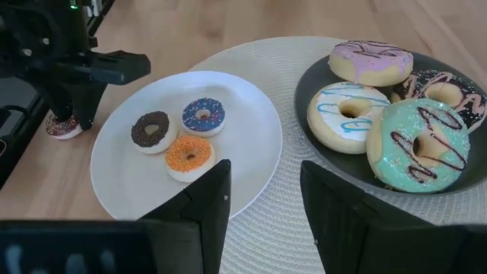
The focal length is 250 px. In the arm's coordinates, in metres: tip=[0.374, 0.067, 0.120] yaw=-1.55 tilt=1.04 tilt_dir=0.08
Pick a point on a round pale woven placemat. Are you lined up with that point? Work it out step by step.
Round pale woven placemat: pixel (269, 246)
Where the gripper would land if lowered straight down: (270, 248)
Gap right in the picture: about 0.000 m
Gap up in the picture: about 0.001 m
Picture right, in the arm's axes = (cos(yaw), sin(yaw)) = (cos(-1.55), sin(-1.55)) = (0.021, -1.000)
Picture up, in the arm's axes = (-sin(yaw), cos(yaw)) = (1.000, 0.021)
Move = gap right * picture right + gap up * picture up = 0.000 * (0.021, -1.000) + 0.001 * (1.000, 0.021) = (0.001, 0.000) m
Target = tip + move = (0.374, 0.067) + (0.001, 0.000) = (0.375, 0.067) m
Distance to move = sqrt(0.001^2 + 0.000^2) = 0.001 m
Lined up (within 0.02 m)? 0.001 < 0.02, so yes
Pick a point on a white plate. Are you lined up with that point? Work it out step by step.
White plate: pixel (134, 186)
Where the gripper would land if lowered straight down: (270, 248)
Gap right in the picture: about -0.125 m
Gap up in the picture: about 0.055 m
Picture right, in the arm's axes = (cos(yaw), sin(yaw)) = (cos(-1.55), sin(-1.55)) = (0.021, -1.000)
Picture up, in the arm's axes = (-sin(yaw), cos(yaw)) = (1.000, 0.021)
Move = gap right * picture right + gap up * picture up = -0.125 * (0.021, -1.000) + 0.055 * (1.000, 0.021) = (0.052, 0.126) m
Target = tip + move = (0.374, 0.067) + (0.052, 0.126) = (0.426, 0.193) m
Distance to move = sqrt(0.052^2 + 0.126^2) = 0.136 m
Lined up (within 0.02 m)? 0.136 >= 0.02, so no
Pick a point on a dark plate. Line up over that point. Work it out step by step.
Dark plate: pixel (352, 167)
Where the gripper would land if lowered straight down: (270, 248)
Gap right in the picture: about 0.078 m
Gap up in the picture: about 0.063 m
Picture right, in the arm's axes = (cos(yaw), sin(yaw)) = (cos(-1.55), sin(-1.55)) = (0.021, -1.000)
Picture up, in the arm's axes = (-sin(yaw), cos(yaw)) = (1.000, 0.021)
Move = gap right * picture right + gap up * picture up = 0.078 * (0.021, -1.000) + 0.063 * (1.000, 0.021) = (0.065, -0.077) m
Target = tip + move = (0.374, 0.067) + (0.065, -0.077) = (0.439, -0.010) m
Distance to move = sqrt(0.065^2 + (-0.077)^2) = 0.101 m
Lined up already (within 0.02 m)? 0.101 >= 0.02, so no
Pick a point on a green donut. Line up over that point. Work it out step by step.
Green donut: pixel (420, 172)
Where the gripper would land if lowered straight down: (270, 248)
Gap right in the picture: about 0.122 m
Gap up in the picture: about 0.045 m
Picture right, in the arm's axes = (cos(yaw), sin(yaw)) = (cos(-1.55), sin(-1.55)) = (0.021, -1.000)
Picture up, in the arm's axes = (-sin(yaw), cos(yaw)) = (1.000, 0.021)
Move = gap right * picture right + gap up * picture up = 0.122 * (0.021, -1.000) + 0.045 * (1.000, 0.021) = (0.048, -0.121) m
Target = tip + move = (0.374, 0.067) + (0.048, -0.121) = (0.422, -0.054) m
Distance to move = sqrt(0.048^2 + (-0.121)^2) = 0.130 m
Lined up already (within 0.02 m)? 0.130 >= 0.02, so no
